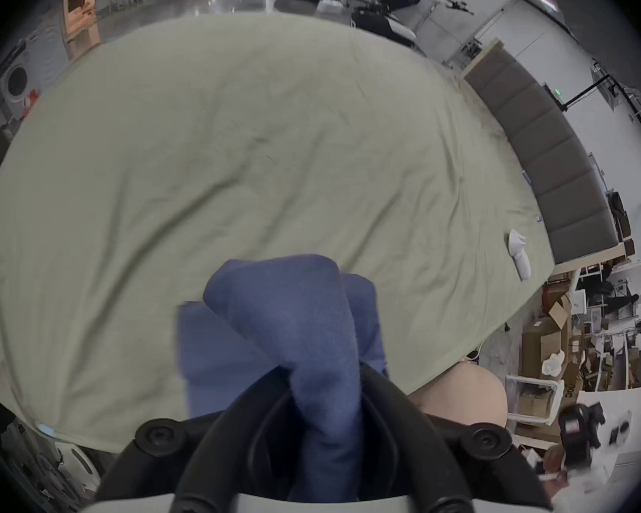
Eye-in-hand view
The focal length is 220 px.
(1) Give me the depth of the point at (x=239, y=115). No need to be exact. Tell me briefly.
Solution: 11 inches from the camera.
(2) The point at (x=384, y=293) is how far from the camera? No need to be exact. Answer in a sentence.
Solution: It's 10 inches away.
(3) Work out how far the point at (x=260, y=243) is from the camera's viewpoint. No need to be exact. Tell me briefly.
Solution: Roughly 9 inches from the viewpoint.
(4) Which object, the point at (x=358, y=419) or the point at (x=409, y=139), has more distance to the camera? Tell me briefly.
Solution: The point at (x=409, y=139), I'd say.
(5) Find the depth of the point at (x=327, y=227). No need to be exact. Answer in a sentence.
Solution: The point at (x=327, y=227) sits about 10 inches away.
